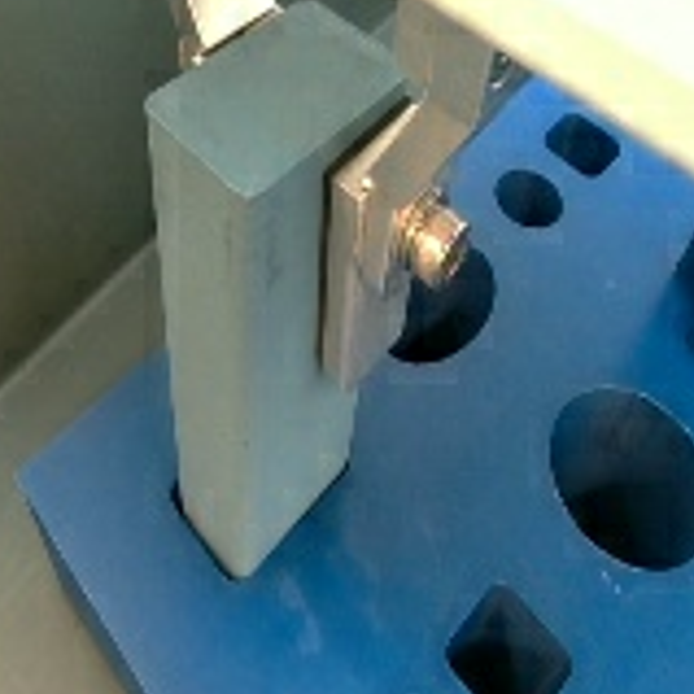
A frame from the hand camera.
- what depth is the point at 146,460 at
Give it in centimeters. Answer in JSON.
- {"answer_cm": 17.3}
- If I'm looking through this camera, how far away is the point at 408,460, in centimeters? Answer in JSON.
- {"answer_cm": 18.2}
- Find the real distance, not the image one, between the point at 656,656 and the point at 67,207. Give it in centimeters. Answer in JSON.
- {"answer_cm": 21.2}
